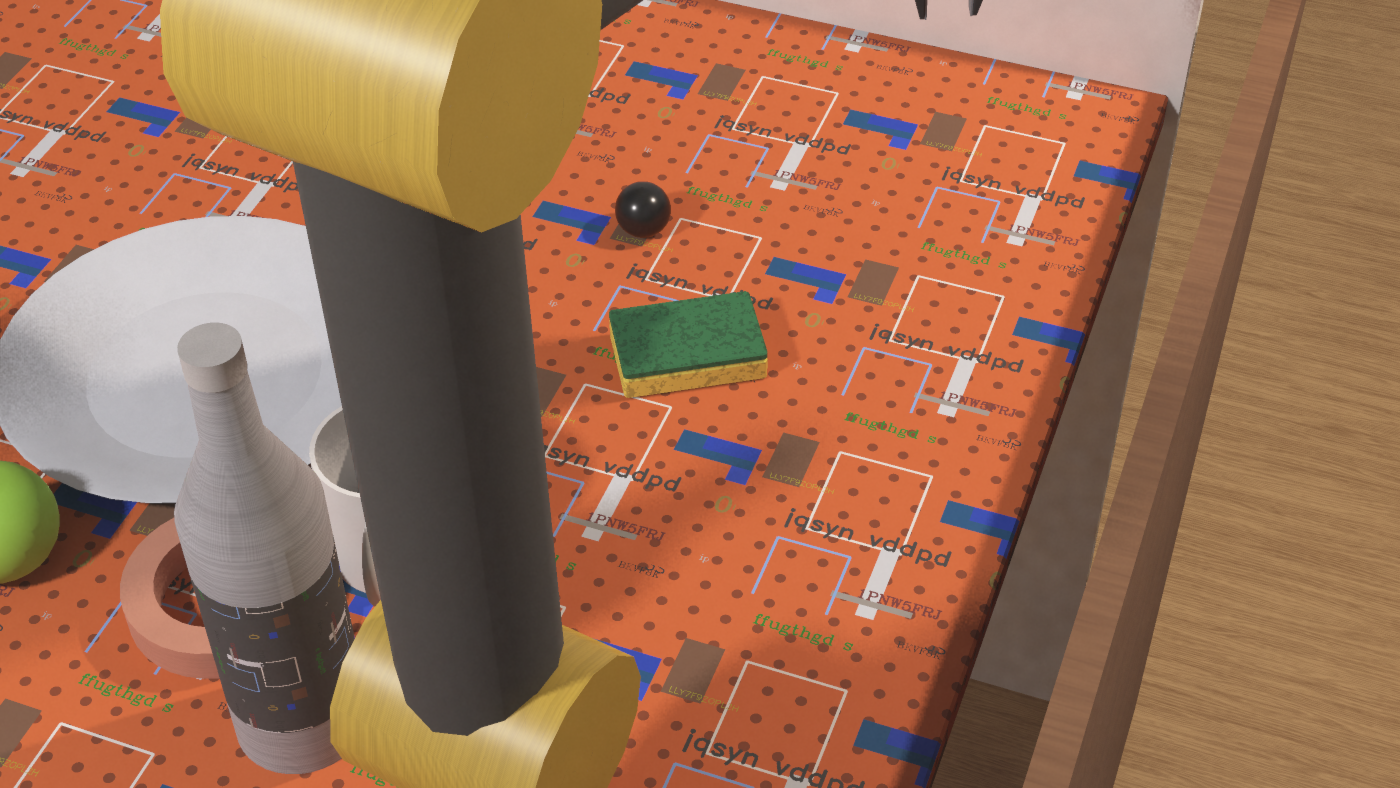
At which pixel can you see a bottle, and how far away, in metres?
[260, 564], 1.038 metres

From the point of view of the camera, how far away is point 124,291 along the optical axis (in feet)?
4.695

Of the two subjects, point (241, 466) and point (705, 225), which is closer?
point (241, 466)

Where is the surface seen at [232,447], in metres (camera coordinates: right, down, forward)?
(-0.226, 0.026, 1.007)

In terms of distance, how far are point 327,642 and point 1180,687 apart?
1279mm

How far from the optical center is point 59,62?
163.0 centimetres

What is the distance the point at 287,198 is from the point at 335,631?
0.497 meters

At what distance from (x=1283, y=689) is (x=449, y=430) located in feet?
5.134

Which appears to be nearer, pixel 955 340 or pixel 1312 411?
pixel 955 340

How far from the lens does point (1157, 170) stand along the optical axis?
164.1 cm

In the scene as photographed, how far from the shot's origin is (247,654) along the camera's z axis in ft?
3.575

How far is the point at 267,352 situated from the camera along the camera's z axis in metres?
1.397

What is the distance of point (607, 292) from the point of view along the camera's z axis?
144.1 cm

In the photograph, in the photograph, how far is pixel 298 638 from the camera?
1087mm

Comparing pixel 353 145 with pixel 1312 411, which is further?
pixel 1312 411

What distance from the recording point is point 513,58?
67.6cm

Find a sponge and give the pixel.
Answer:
[687, 344]

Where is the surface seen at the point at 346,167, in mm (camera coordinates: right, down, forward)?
(-116, -75, 685)

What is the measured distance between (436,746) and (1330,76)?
7.410 feet
